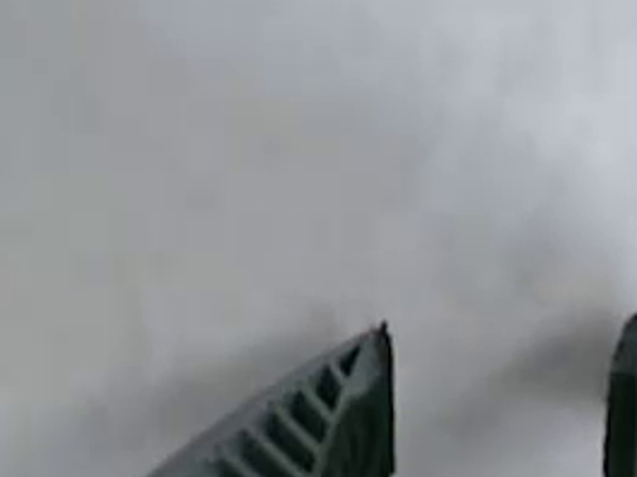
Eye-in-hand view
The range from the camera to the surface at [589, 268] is 13 cm.
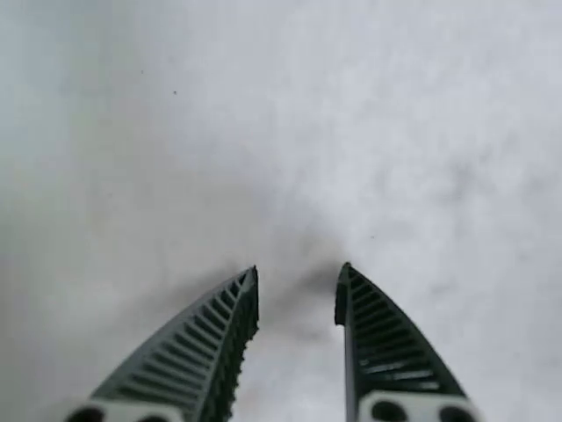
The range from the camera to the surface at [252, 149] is 13 cm.
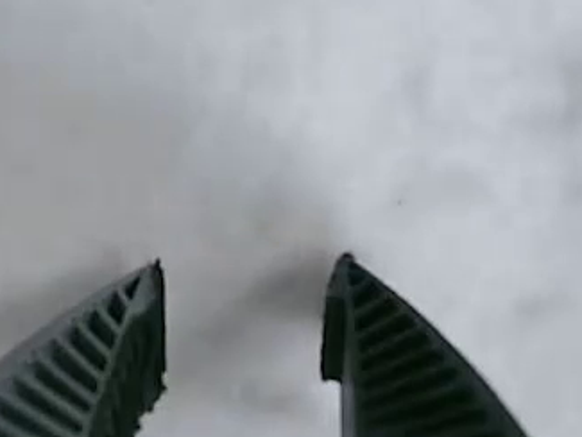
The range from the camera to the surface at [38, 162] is 13 cm.
